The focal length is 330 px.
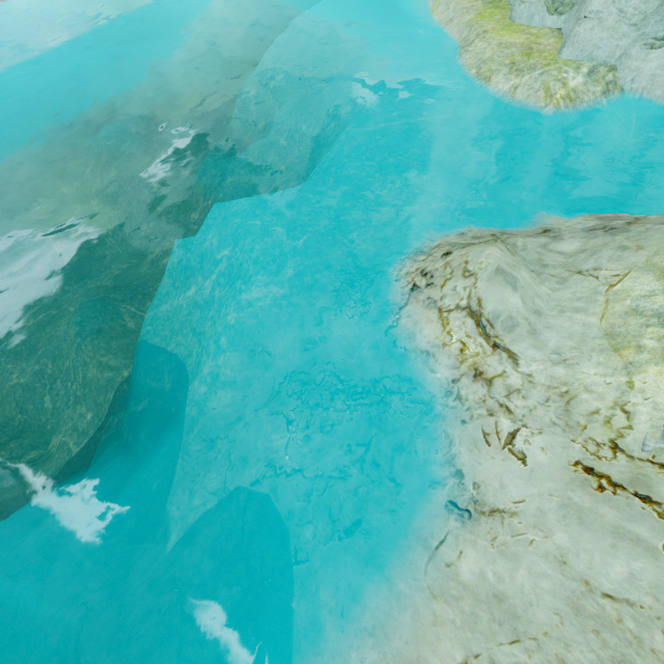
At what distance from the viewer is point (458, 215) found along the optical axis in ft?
22.9

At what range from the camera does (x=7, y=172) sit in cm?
1895

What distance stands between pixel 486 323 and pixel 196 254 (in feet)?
23.6

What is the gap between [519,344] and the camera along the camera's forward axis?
4520 mm

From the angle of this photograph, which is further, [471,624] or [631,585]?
[471,624]

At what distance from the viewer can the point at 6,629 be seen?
4.65m

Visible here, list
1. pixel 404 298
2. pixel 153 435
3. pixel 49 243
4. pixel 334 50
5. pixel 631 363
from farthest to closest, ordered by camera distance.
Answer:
pixel 49 243, pixel 334 50, pixel 153 435, pixel 404 298, pixel 631 363

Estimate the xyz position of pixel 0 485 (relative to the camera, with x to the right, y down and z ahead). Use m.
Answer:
(-10.79, 4.98, 10.80)

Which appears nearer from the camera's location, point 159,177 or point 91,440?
point 91,440

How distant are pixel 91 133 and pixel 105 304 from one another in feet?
50.4

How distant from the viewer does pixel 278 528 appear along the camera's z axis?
4.34 m

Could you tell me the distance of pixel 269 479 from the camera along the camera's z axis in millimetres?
4781

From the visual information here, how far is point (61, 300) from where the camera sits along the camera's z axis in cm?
1591

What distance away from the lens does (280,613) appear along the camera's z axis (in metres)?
3.84

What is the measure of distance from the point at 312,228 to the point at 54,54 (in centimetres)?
2680

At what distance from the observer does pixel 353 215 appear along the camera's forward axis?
293 inches

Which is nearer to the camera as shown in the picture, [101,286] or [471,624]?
[471,624]

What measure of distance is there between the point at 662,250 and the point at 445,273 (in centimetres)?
261

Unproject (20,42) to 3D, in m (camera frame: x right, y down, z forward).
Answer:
(-19.91, -18.52, 21.20)

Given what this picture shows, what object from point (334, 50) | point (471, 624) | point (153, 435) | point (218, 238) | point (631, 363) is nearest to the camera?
point (471, 624)

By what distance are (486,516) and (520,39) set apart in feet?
41.4

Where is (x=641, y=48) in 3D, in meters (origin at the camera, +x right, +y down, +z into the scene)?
(7.29, -6.68, 7.82)

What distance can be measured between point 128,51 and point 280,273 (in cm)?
2549
